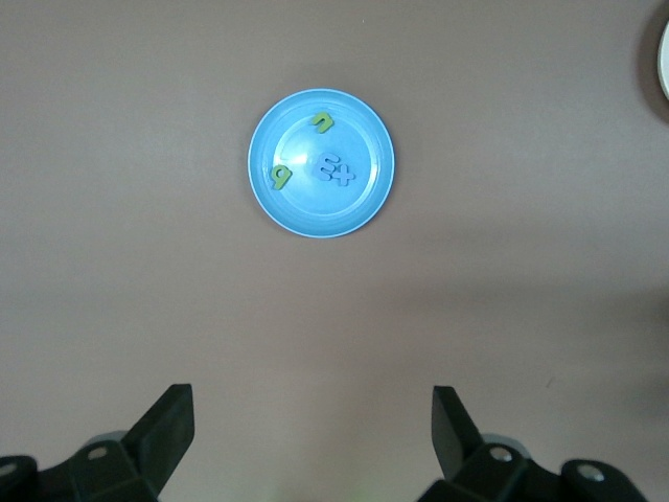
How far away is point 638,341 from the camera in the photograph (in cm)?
61.6

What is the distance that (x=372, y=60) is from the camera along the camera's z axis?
54.9cm

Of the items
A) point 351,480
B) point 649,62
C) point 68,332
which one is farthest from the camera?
point 351,480

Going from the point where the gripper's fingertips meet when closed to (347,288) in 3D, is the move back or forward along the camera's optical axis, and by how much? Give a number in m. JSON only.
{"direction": "forward", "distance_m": 0.439}

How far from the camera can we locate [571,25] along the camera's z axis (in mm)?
540

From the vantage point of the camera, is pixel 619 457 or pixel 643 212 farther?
pixel 619 457

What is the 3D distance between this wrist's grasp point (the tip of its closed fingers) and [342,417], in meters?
0.51

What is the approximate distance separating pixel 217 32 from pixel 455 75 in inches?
12.90

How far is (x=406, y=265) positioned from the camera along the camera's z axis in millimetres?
597

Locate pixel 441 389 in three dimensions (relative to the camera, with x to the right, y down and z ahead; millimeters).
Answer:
(37, 48, 144)

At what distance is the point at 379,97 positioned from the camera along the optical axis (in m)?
0.56

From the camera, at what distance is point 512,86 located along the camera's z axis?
0.55 metres

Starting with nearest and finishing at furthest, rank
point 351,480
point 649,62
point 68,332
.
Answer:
point 649,62 < point 68,332 < point 351,480

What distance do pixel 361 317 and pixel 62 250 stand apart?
17.92 inches

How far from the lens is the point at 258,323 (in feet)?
2.01

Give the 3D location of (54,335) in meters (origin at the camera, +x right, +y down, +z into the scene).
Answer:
(-0.436, 0.123, 0.618)

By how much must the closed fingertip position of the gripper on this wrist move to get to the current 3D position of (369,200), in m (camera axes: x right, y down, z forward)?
(0.055, -0.140, 0.405)

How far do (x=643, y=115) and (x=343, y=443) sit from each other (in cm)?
65.5

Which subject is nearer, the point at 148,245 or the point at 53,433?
the point at 148,245

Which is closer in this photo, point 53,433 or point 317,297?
point 317,297

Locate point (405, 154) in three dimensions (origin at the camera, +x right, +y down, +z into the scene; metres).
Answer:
(0.095, -0.143, 0.571)

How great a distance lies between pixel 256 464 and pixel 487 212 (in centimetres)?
53.6

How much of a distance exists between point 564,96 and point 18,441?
0.98 metres

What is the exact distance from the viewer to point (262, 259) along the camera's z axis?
597 millimetres

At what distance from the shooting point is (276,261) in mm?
597

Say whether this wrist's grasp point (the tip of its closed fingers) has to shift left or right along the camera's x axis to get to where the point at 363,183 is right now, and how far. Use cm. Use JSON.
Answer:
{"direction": "right", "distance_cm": 4.6}

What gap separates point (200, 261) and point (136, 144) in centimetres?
18.7
